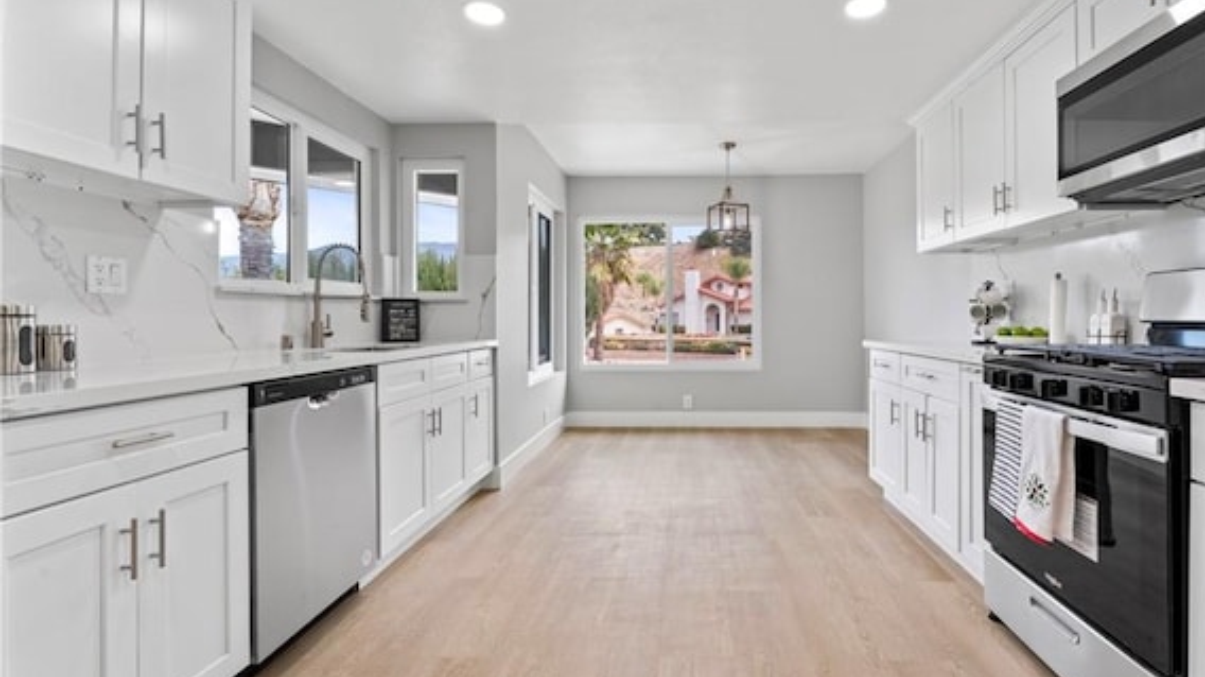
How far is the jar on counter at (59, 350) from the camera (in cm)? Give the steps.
Edge pixels: (56, 323), (56, 371)
Real size ≈ 13.6 cm
Apparent size = 371 − 323 = 48 px
Focal length ≈ 640 px
Distance from the camera = focal length × real size ÷ apparent size = 640 × 13.6 ÷ 48 = 181.3 cm
